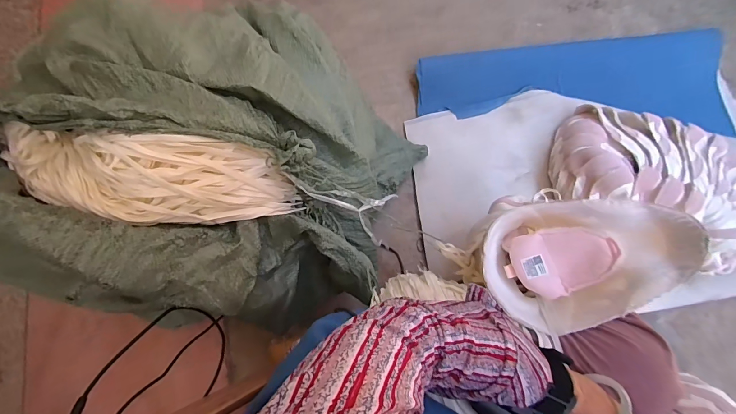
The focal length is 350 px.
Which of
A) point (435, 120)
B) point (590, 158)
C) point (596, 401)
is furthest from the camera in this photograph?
point (435, 120)

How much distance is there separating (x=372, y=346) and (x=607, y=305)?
0.990 feet

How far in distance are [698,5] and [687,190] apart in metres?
0.750

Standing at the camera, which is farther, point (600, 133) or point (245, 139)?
point (600, 133)

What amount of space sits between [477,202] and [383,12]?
2.023 ft

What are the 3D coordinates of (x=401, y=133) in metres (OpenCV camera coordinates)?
(0.090, -0.198, 0.936)

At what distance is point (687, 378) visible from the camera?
0.453 m

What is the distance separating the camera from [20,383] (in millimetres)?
857

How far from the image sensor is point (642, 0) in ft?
3.362

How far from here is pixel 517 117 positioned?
0.899m

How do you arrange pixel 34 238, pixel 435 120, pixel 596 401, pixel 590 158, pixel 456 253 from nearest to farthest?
1. pixel 596 401
2. pixel 34 238
3. pixel 456 253
4. pixel 590 158
5. pixel 435 120

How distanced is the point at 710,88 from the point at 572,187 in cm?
58.2

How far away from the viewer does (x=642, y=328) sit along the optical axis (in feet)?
1.256

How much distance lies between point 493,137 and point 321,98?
53.6 cm

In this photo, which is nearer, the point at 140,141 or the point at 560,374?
the point at 560,374

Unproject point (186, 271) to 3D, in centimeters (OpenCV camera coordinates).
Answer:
(-22.4, 7.9, 42.5)

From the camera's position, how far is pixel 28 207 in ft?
1.323

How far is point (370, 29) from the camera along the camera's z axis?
39.55 inches

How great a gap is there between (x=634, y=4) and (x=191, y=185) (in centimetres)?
130.6

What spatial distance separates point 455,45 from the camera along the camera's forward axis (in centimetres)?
95.8

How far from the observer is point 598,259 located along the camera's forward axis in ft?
1.295

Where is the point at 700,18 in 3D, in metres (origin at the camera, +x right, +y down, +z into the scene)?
(0.988, -0.560, 1.030)

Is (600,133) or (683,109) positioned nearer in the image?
(600,133)
